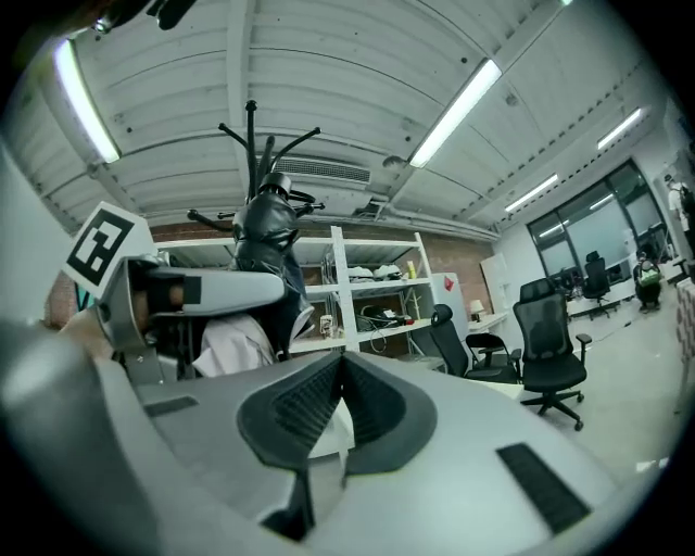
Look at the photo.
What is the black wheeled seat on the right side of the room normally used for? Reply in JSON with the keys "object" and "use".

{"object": "office chair", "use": "sitting on, usually while working at a desk"}

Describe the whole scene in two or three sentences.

The photo looks across a bright office or workshop with a white ribbed ceiling and long strip lights. White shelves holding assorted items stand against a brick wall, with black office chairs to the right and large dark windows beyond. Grey gripper parts fill the foreground, and a black and white square marker is visible on the left.

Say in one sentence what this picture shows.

A wide fisheye view of an indoor workspace with black office chairs, white shelves and a dark stand with things hanging on it, seen past a grey gripper in the foreground.

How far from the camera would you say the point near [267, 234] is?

approx. 5.6 inches

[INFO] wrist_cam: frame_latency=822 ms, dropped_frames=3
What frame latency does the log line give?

The log line gives a frame latency of 822 ms.

